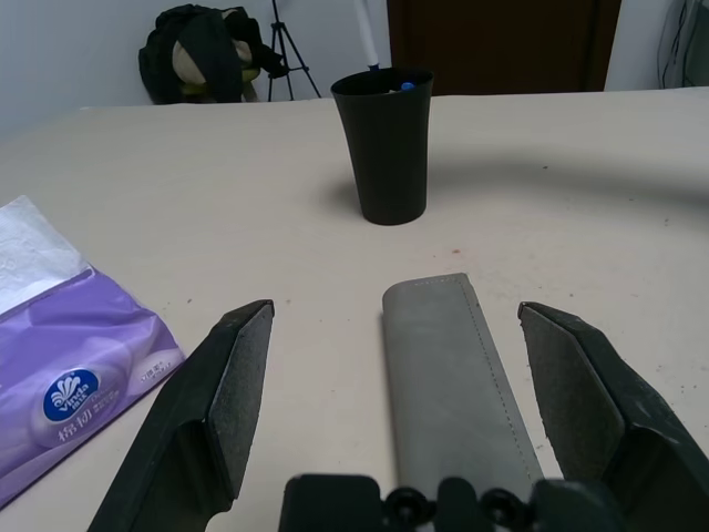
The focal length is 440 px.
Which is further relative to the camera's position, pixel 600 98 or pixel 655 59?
pixel 655 59

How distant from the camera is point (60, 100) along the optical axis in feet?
4.49

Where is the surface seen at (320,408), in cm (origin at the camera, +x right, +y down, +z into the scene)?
(-2.0, 7.8, 24.2)

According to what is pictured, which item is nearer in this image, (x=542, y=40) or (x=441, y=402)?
(x=441, y=402)

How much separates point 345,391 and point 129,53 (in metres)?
1.77

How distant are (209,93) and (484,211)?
1411 millimetres

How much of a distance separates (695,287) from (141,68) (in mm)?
1780

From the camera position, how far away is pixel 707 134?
1.434ft

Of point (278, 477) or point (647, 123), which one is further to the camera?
point (647, 123)

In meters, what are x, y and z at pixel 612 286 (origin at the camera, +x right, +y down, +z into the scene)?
(0.169, 0.011, 0.285)

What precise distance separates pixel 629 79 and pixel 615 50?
0.444 feet

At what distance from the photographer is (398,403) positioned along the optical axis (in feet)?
0.69

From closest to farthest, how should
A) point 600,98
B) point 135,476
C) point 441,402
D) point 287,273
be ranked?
point 135,476
point 441,402
point 287,273
point 600,98

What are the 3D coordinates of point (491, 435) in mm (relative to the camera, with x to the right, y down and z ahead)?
(57, 71, 184)

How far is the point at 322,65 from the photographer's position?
2.15 metres

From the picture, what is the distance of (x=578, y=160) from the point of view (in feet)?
1.43

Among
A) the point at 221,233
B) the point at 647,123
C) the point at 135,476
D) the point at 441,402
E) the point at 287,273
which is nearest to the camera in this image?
the point at 135,476

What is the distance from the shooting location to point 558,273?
30.3 centimetres

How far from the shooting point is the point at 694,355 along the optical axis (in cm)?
23.3

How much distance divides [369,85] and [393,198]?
0.328 ft

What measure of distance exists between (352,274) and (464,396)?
0.16 m

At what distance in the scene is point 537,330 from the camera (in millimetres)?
109

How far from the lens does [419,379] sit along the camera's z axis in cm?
21.3
